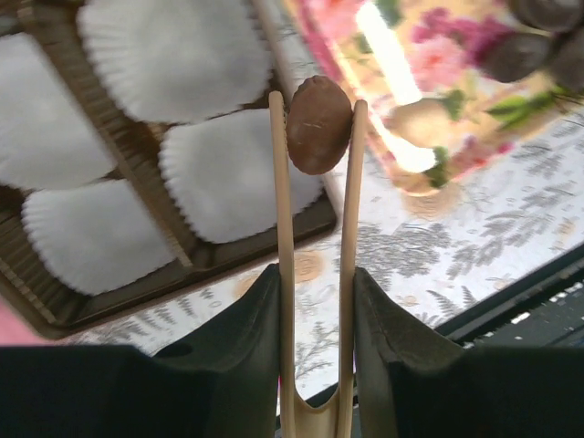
If I'm looking through this camera, how far away is the surface at (346,357)? I need it in centimeters.
~12.5 centimetres
What is the direct line distance between the surface at (382,74) and the surface at (101,160)? I need it in centimeters.
~17.9 centimetres
Depth to the surface at (45,173), please. I need it in centimeters.
~24.6 centimetres
The surface at (573,99) to the surface at (422,223), how far? I need it in centimeters.
~12.0 centimetres
distance from camera to the surface at (422,223)? I need it in centimeters.
~27.4 centimetres
How far does the surface at (573,99) lie from the point of view of this shot? I need it in centimeters.
~22.4 centimetres
Camera-to-surface at (382,74) range? I need it in centimeters.
~22.9 centimetres
